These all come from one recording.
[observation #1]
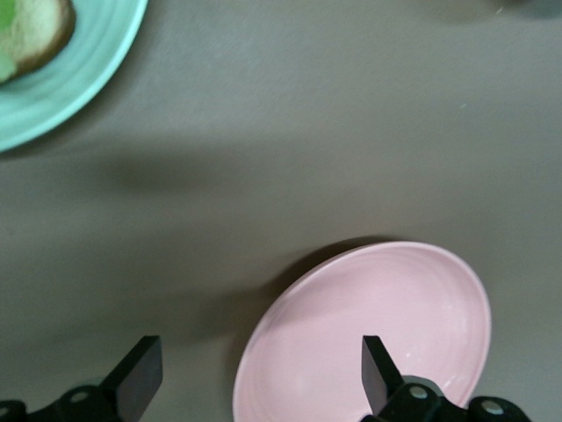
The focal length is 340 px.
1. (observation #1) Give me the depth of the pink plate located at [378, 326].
254 millimeters
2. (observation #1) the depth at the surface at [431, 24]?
207 millimeters
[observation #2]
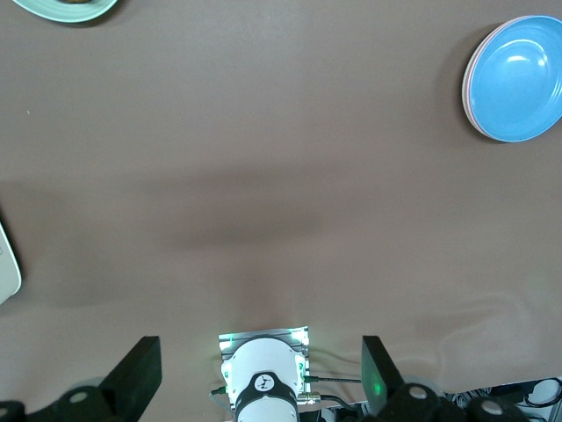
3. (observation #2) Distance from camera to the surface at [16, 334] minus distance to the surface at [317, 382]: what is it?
-129 millimeters
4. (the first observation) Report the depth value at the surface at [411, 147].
225 millimeters
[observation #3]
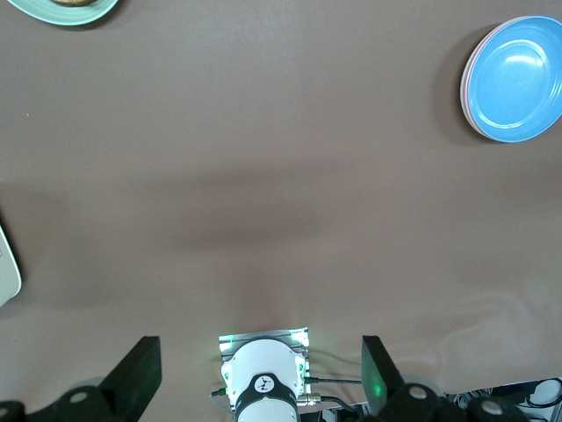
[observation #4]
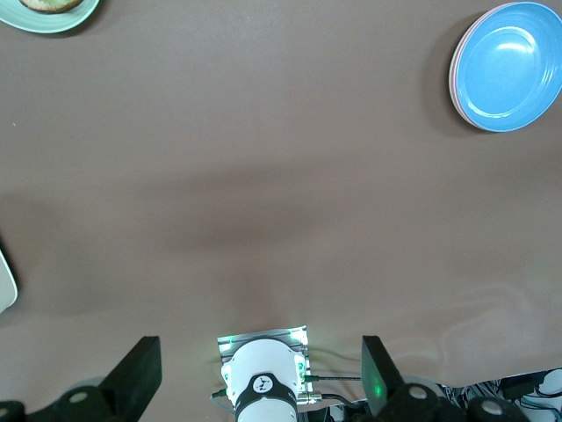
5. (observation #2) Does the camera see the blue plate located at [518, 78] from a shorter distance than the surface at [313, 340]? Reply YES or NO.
YES
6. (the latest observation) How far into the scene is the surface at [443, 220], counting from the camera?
687 millimeters
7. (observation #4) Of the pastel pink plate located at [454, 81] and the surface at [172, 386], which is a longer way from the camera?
The surface at [172, 386]
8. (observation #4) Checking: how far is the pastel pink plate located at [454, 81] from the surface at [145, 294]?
686 millimeters
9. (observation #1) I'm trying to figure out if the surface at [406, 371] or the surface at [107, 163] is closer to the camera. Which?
The surface at [107, 163]
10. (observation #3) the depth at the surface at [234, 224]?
640 millimeters
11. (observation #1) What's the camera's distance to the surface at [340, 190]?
218 millimeters
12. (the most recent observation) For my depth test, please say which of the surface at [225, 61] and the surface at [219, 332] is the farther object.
The surface at [219, 332]
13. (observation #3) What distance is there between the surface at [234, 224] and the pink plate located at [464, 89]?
471 millimeters
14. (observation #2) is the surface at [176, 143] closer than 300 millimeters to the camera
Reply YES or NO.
NO
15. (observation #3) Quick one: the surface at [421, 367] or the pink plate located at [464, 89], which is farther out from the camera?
The surface at [421, 367]
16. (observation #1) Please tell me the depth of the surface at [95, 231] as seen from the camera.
181 millimeters
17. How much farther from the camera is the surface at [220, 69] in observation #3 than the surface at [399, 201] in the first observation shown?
309 millimeters
